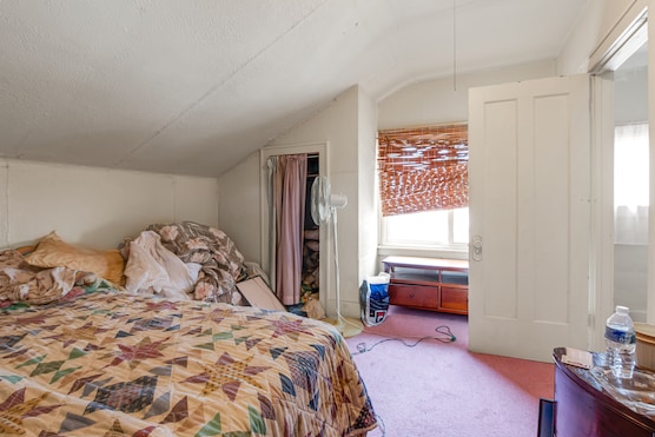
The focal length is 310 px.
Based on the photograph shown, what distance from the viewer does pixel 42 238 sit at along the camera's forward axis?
95.2 inches

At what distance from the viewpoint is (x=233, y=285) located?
314 centimetres

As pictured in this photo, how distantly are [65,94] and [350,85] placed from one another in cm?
228

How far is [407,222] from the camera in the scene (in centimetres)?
391

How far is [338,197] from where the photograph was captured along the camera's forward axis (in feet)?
9.90

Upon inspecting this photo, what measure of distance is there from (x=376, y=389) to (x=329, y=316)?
132 cm

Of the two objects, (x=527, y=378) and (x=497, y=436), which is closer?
(x=497, y=436)

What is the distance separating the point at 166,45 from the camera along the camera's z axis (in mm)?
1830

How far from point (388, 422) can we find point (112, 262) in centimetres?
231

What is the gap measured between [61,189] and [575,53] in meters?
4.31

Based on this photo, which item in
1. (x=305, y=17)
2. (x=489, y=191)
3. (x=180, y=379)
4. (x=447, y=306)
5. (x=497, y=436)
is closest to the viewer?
(x=180, y=379)

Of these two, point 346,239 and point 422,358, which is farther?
point 346,239

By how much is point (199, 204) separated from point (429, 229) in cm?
279

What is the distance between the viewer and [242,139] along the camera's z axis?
3278mm

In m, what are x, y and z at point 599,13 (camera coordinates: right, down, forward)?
(1.82, -1.37, 1.98)

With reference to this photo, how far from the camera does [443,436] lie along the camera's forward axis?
1670 millimetres

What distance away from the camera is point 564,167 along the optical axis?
2.23 meters

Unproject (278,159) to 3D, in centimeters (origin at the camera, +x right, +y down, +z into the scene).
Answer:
(-55, -67, 354)

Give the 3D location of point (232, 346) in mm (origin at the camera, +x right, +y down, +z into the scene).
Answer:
(-367, 500, 1251)

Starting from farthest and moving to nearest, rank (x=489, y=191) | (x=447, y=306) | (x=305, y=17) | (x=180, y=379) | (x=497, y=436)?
1. (x=447, y=306)
2. (x=489, y=191)
3. (x=305, y=17)
4. (x=497, y=436)
5. (x=180, y=379)

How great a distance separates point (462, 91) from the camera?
3.47m

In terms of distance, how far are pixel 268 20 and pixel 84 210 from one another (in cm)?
217
